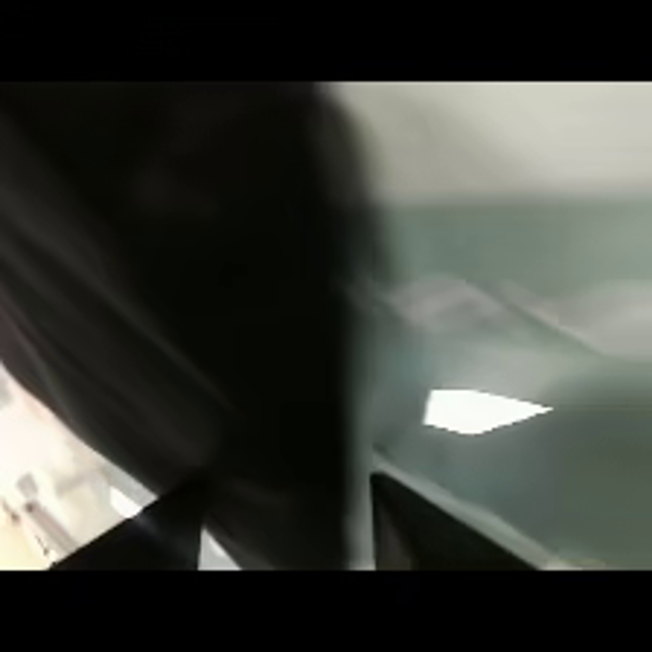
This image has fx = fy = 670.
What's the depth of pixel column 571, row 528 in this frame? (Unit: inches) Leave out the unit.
5.4
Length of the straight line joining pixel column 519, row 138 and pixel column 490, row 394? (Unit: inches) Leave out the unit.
2.1
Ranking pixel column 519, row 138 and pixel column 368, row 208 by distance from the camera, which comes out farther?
pixel column 368, row 208
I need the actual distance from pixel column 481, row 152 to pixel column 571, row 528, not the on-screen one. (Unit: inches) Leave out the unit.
3.1
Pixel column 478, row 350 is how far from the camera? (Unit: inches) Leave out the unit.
5.3
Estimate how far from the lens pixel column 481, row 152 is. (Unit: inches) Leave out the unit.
4.5
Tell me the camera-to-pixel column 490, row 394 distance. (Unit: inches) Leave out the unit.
5.4
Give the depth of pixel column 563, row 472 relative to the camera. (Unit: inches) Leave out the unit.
5.2
